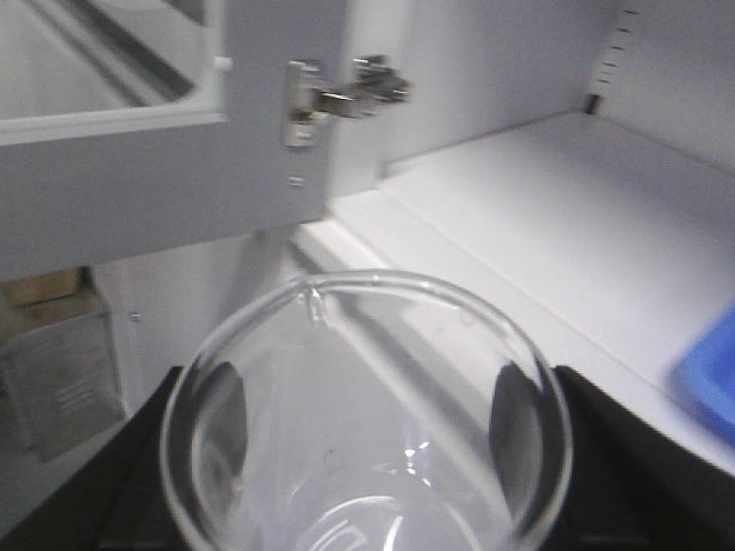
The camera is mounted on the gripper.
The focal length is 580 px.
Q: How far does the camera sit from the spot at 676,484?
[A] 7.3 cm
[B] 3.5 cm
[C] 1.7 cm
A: A
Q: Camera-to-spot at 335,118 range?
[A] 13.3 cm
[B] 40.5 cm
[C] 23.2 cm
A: B
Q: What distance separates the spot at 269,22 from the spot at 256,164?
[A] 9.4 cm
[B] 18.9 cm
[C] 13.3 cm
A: A
